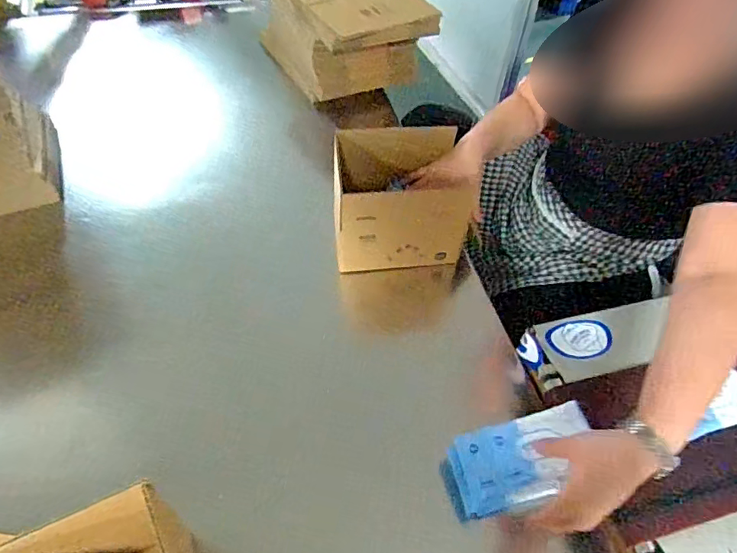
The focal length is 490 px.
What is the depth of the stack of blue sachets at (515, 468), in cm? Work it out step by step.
Edge pixels: (440, 475), (591, 428)
True size: about 20.3 cm
Size in pixels = sqrt((591 - 440)^2 + (475 - 428)^2) = 158 px
Depth = focal length * true size / size in pixels = 490 * 20.3 / 158 = 63.0 cm
